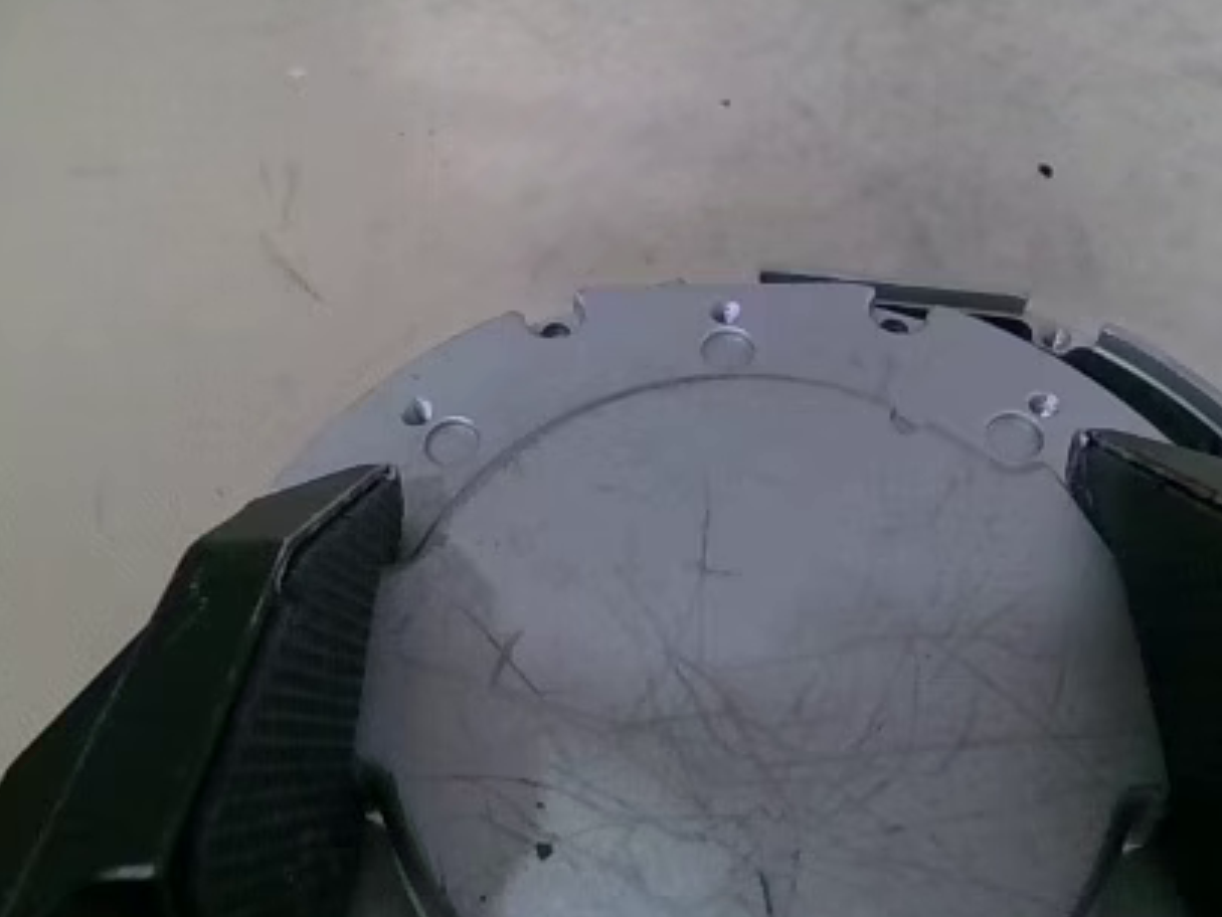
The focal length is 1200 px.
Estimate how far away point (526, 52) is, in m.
0.178
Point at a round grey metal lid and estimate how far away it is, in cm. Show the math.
Pixel: (755, 731)
Opposite edges: (365, 709), (1137, 681)
Size in the image = sqrt((1137 - 365)^2 + (709 - 681)^2) = 773 px
True size ≈ 5.7 cm
Distance from the camera = focal length * true size / size in the image = 1200 * 5.7 / 773 = 8.8 cm
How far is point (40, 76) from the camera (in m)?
0.180
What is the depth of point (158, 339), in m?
0.152
